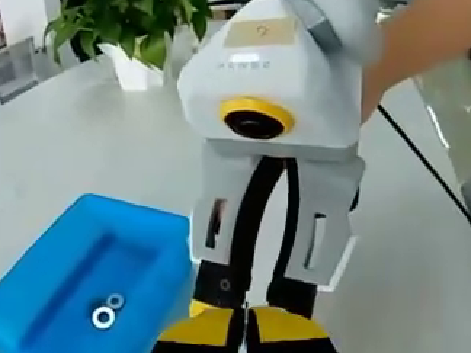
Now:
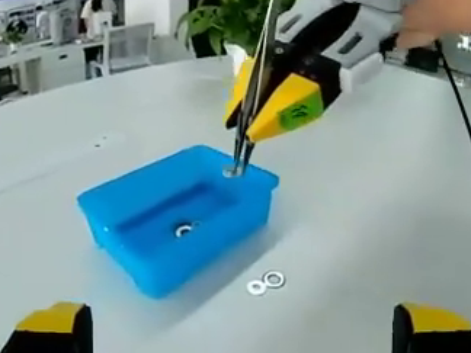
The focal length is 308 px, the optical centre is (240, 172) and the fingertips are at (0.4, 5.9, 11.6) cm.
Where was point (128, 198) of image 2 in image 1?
[27, 293]
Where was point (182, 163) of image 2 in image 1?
[73, 222]
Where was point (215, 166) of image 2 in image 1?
[110, 216]
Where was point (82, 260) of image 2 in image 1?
out of view
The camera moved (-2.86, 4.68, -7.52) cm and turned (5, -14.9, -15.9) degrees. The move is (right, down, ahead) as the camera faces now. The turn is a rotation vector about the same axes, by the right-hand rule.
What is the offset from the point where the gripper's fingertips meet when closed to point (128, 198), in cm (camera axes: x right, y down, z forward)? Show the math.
Same point in image 1: (27, 293)
Lens distortion: too large to triangulate
Depth by eye ≈ 30.8 cm
Right of the camera ≈ -11.7 cm
Down from the camera ≈ 2.8 cm
From the fingertips = (right, down, depth) − fingertips = (-11.7, 2.8, 30.8) − (0.4, 5.9, 11.6) = (-12.1, -3.1, 19.2) cm
Between the fingers? no
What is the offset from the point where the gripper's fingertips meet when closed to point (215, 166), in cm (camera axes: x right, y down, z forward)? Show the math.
Same point in image 1: (110, 216)
Lens distortion: large, but it mostly cancels out here
Without the rotation = (110, 216) rotated by (-5, 14.9, 15.9) degrees = (185, 215)
Shift in y = 215 − 166 = 49 px
Pixels from centre = 215 − 172 = 43 px
Depth = (focal length × move down − pixels from centre × move ahead) / shift = (308 × 4.68 − 43 × (-7.52)) / 49 = (1441.44 − (-323.36)) / 49 = 1764.8 / 49 = 36.0 cm
Right of the camera = (x − centre x) × depth / focal length = (215 − 240) × 36.0 / 308 = -2.9 cm
Down from the camera = (y − centre y) × depth / focal length = (166 − 172) × 36.0 / 308 = -0.7 cm
From the fingertips = (right, down, depth) − fingertips = (-2.9, -0.7, 36.0) − (0.4, 5.9, 11.6) = (-3.3, -6.6, 24.4) cm
Between the fingers? no
